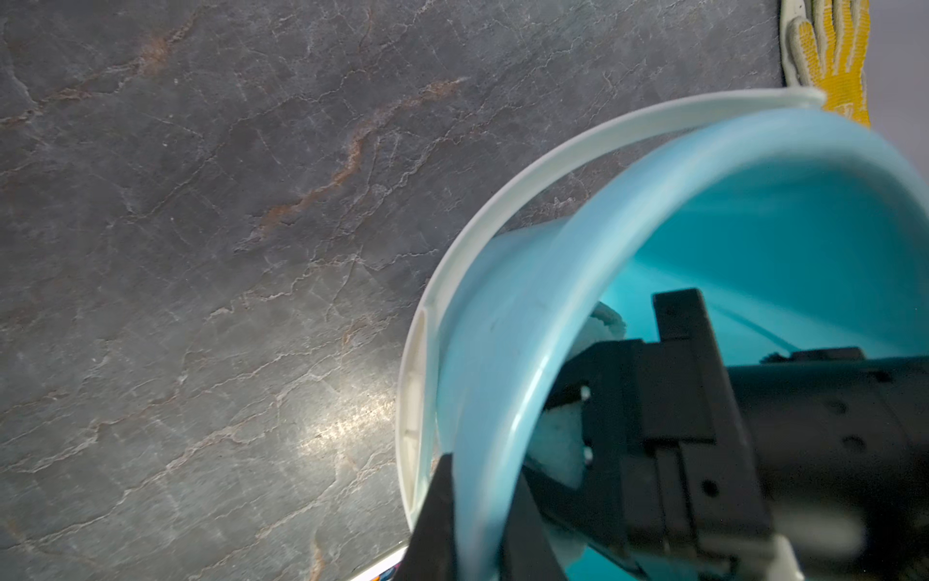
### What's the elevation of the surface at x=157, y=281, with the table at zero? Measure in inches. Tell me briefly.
It's 0.0 inches up.

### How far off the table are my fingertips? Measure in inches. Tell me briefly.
The tips are 6.1 inches up.

